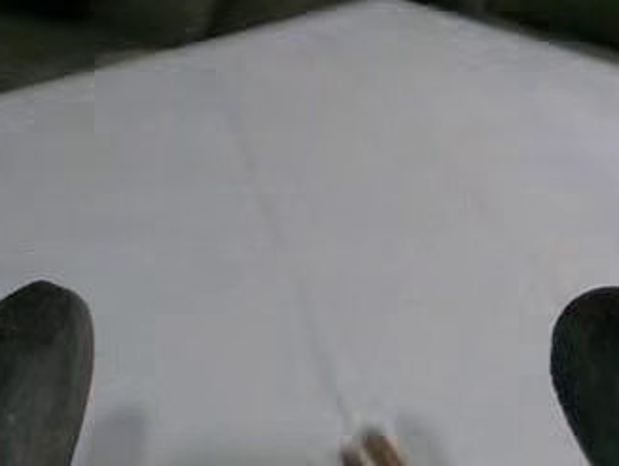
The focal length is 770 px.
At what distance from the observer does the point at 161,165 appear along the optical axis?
1.071 ft

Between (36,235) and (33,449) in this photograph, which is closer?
(33,449)

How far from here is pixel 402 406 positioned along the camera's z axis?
0.216m

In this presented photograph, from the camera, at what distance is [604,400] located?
0.092 m

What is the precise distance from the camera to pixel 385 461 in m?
0.194

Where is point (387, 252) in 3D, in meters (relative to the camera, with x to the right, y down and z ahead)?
(0.030, 0.008, 0.298)

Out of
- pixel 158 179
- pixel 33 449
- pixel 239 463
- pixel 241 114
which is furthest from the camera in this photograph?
pixel 241 114

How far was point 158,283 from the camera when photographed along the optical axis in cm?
24.7

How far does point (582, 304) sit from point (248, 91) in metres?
0.353

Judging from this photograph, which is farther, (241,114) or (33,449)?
(241,114)

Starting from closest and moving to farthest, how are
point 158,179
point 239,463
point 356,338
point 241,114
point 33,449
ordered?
1. point 33,449
2. point 239,463
3. point 356,338
4. point 158,179
5. point 241,114

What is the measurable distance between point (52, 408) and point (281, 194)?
24.7 centimetres

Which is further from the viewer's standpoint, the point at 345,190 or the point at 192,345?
the point at 345,190

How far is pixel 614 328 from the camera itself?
0.092m

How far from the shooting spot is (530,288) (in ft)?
0.974

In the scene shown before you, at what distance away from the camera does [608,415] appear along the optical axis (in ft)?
0.299

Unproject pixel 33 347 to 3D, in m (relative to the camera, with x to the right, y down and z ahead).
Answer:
(-0.029, 0.012, 0.079)

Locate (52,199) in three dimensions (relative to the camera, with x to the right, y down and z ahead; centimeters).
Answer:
(-9.5, -1.2, 28.0)

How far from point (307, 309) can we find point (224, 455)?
2.91 inches

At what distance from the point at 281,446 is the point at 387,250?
122 millimetres

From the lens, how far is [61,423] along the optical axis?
0.086 metres

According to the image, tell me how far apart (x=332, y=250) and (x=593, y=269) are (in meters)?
0.116

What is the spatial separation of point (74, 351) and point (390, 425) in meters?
0.131
